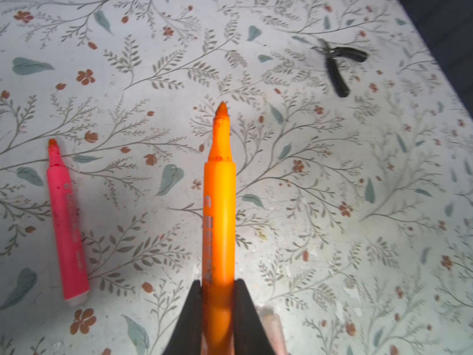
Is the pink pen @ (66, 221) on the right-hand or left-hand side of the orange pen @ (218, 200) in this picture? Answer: left
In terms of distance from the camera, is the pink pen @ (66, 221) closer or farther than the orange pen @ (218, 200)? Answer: farther
